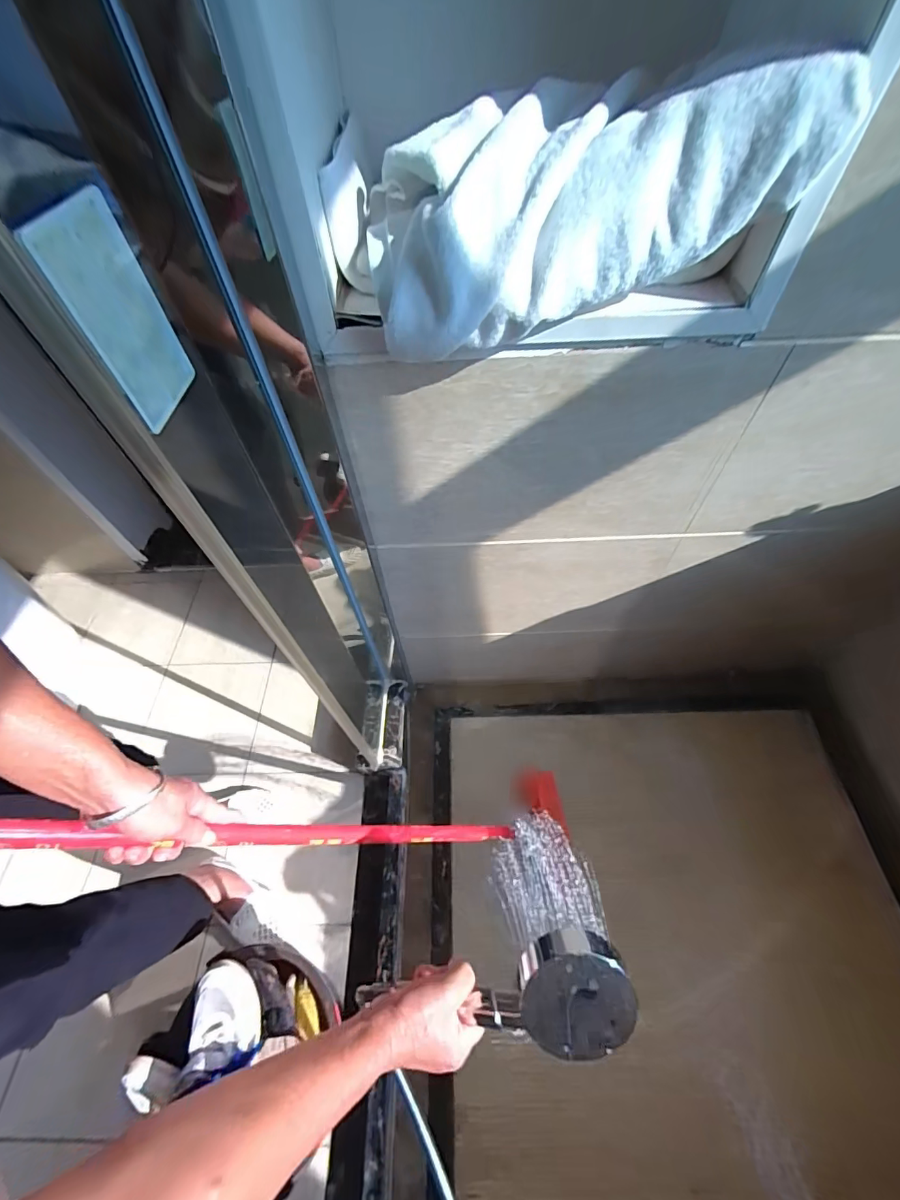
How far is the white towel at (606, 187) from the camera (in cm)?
38.3
